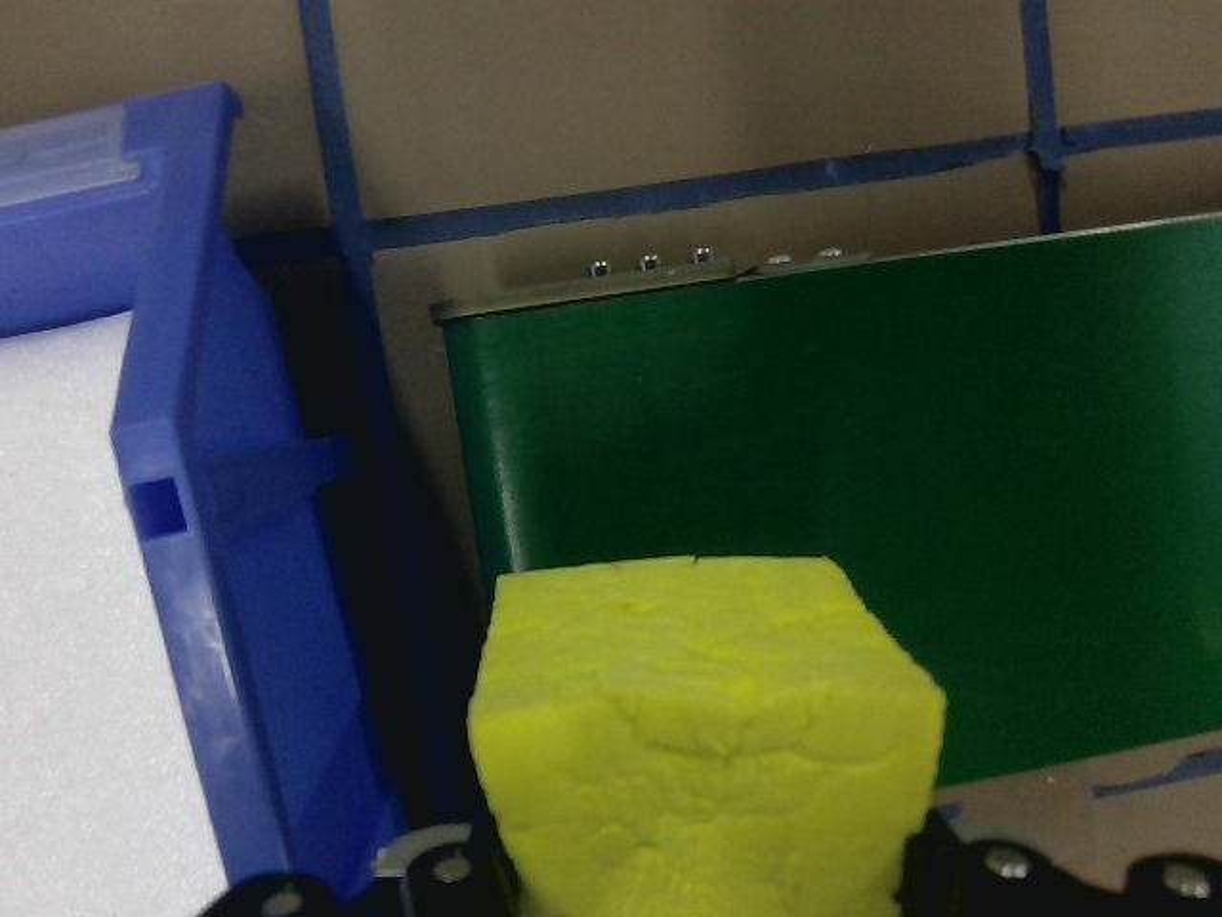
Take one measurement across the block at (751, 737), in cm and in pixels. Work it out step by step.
Physical size ~ 6.1 cm
Edges: (470, 737), (940, 737)
Size in the image = 940 - 470 = 470 px
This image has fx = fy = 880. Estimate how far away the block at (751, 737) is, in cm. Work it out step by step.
Depth = focal length * physical size / size in the image = 880 * 6.1 / 470 = 11.4 cm
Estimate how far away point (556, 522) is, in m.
0.232
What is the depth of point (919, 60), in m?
0.298
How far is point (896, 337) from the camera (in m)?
0.235
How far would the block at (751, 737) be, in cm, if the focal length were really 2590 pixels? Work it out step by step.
Depth = focal length * physical size / size in the image = 2590 * 6.1 / 470 = 33.6 cm
